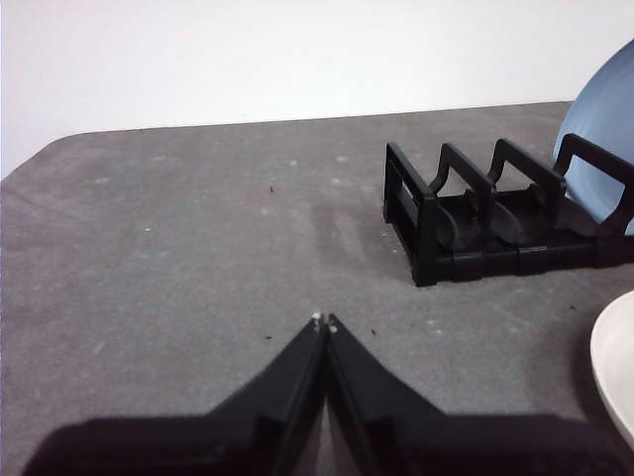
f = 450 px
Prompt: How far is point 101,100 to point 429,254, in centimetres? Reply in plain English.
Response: From point 101,100 to point 429,254 it is 60.8 cm.

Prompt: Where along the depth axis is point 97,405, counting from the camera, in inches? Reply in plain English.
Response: Point 97,405 appears at a camera distance of 10.5 in.

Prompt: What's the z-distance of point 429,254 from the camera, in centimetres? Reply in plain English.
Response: Point 429,254 is at a depth of 33.8 cm.

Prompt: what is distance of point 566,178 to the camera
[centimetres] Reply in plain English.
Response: From where the picture was taken, point 566,178 is about 44.1 cm away.

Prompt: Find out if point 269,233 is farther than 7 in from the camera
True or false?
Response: True.

